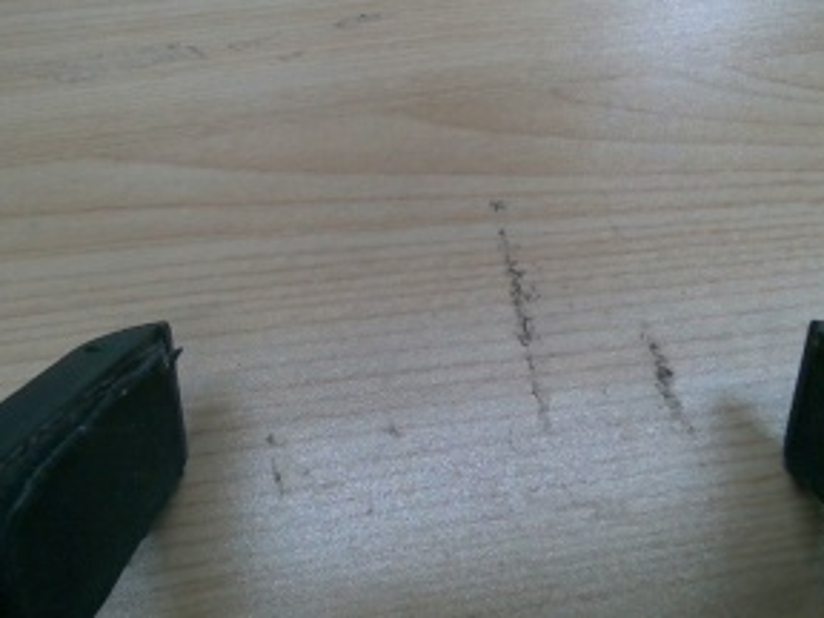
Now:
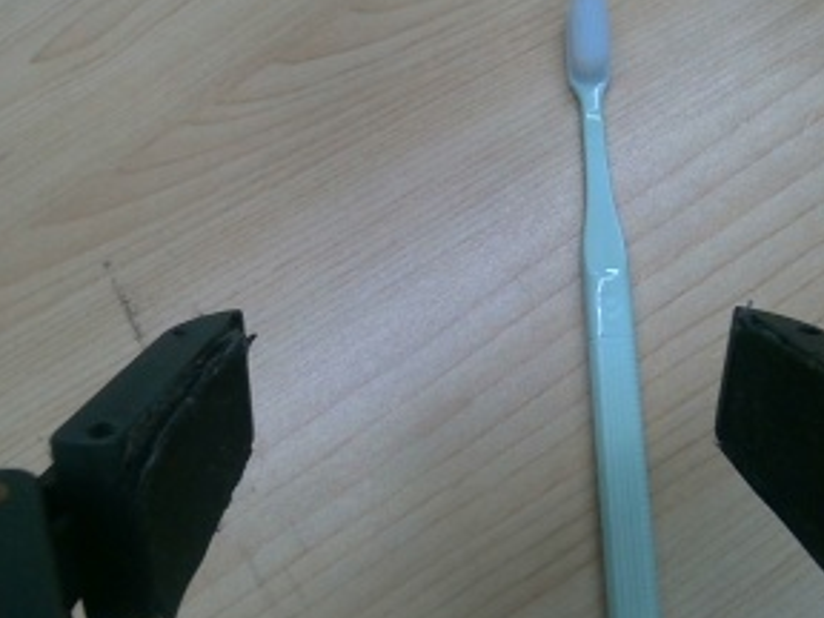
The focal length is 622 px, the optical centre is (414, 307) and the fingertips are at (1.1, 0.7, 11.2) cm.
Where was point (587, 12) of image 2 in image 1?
out of view
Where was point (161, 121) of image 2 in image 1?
[635, 58]
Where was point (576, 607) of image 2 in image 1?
out of view
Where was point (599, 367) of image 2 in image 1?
out of view
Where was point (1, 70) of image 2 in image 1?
out of view
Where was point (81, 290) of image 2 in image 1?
[440, 225]
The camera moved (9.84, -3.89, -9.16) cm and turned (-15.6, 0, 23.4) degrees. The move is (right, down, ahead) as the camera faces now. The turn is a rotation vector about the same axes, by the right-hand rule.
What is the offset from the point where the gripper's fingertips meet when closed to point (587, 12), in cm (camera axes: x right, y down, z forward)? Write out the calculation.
In image 1: out of view, so can't triangulate
Depth ~ 17.4 cm
Right of the camera = (x - centre x) * depth / focal length = (587 - 414) * 17.4 / 622 = 4.8 cm
Down from the camera = (y - centre y) * depth / focal length = (12 - 307) * 17.4 / 622 = -8.3 cm
From the fingertips = (right, down, depth) - fingertips = (4.8, -8.3, 17.4) - (1.1, 0.7, 11.2) = (3.7, -9.0, 6.2) cm
Would closing now pinch that exact spot? no
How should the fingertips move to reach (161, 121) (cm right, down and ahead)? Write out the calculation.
In image 1: (635, 58)
Lens distortion: small
With the camera's turn undone = (635, 58) rotated by (15.6, 0, -23.4) degrees = (499, -251)
Shift in y = -251 - 121 = -372 px
Pixels from centre = -251 - 307 = -558 px
Depth = (focal length * move down - pixels from centre * move ahead) / shift = (622 * (-3.89) - (-558) * (-9.16)) / (-372) = (-2419.58 - 5111.28) / (-372) = -7530.86 / (-372) = 20.2 cm
Right of the camera = (x - centre x) * depth / focal length = (161 - 414) * 20.2 / 622 = -8.2 cm
Down from the camera = (y - centre y) * depth / focal length = (121 - 307) * 20.2 / 622 = -6.0 cm
From the fingertips = (right, down, depth) - fingertips = (-8.2, -6.0, 20.2) - (1.1, 0.7, 11.2) = (-9.3, -6.7, 9.0) cm
Would closing now pinch that exact spot? no
